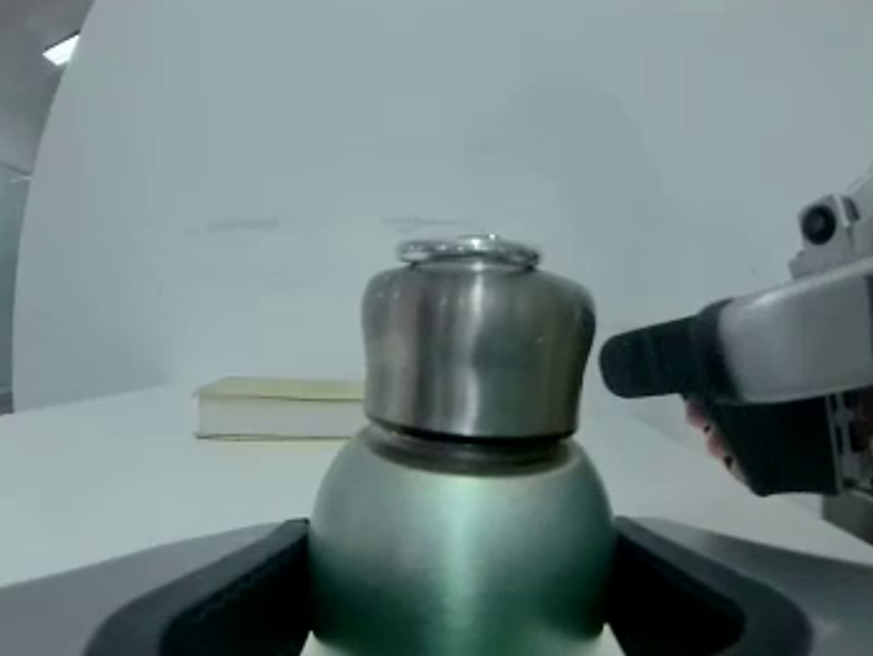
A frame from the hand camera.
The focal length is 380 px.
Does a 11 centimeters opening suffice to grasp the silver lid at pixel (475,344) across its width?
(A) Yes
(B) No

A

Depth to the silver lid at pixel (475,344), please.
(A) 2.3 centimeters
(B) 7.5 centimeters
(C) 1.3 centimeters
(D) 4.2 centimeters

B

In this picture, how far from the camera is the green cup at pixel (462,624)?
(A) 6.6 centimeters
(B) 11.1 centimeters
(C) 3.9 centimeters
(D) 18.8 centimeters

A

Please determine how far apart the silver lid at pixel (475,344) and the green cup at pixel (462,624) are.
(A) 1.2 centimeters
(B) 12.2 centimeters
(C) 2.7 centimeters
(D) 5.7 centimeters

D

